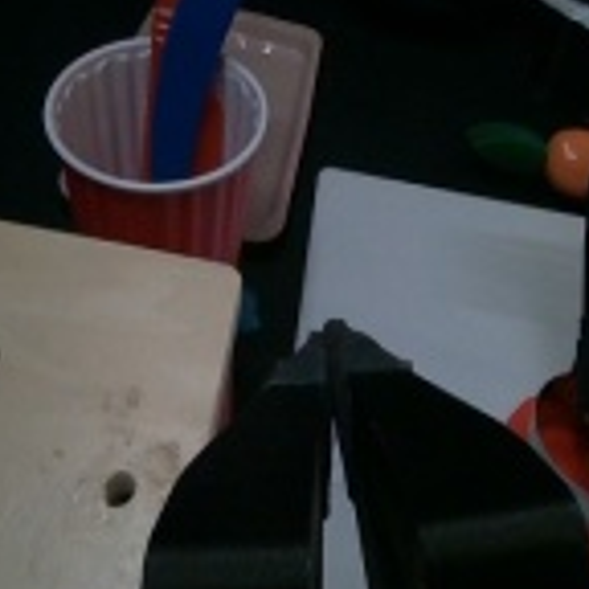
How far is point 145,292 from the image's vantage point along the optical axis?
218 millimetres

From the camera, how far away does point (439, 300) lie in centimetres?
36.6

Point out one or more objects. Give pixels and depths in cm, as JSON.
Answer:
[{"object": "red cup", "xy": [157, 222], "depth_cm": 25.6}, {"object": "blue knife", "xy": [206, 38], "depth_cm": 29.3}]

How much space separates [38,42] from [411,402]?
469 millimetres

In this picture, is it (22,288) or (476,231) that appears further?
(476,231)

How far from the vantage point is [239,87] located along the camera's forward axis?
300 millimetres

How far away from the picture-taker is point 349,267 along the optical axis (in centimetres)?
37.6

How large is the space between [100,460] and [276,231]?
208 millimetres

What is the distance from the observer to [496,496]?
0.077 meters

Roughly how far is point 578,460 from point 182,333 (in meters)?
0.175

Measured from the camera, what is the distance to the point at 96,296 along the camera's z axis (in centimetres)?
21.6

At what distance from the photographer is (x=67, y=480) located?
179mm

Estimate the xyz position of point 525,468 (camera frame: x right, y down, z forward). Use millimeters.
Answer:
(29, 17, 81)

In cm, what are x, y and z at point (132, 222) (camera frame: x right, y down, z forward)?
(-6.4, -2.1, 25.5)

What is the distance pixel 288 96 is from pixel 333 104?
3.3 centimetres

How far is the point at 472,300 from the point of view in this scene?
368 millimetres

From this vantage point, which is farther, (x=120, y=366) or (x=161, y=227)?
(x=161, y=227)

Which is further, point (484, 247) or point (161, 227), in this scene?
point (484, 247)
